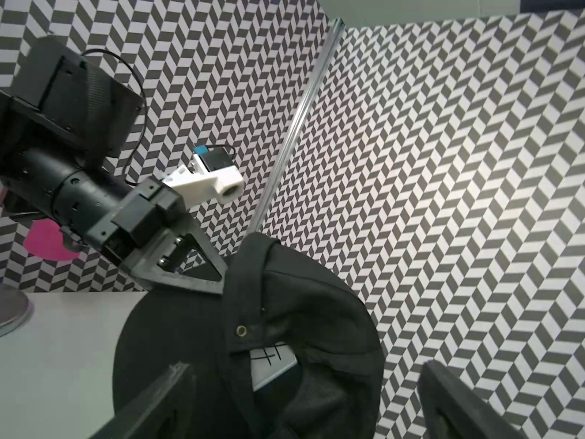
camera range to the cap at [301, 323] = 188 millimeters.
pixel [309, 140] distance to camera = 785 millimeters.
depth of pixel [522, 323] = 418 millimeters.
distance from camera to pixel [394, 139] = 606 millimeters.
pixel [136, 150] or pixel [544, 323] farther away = Pixel [136, 150].
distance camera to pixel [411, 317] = 518 millimeters.
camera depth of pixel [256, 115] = 759 millimeters.
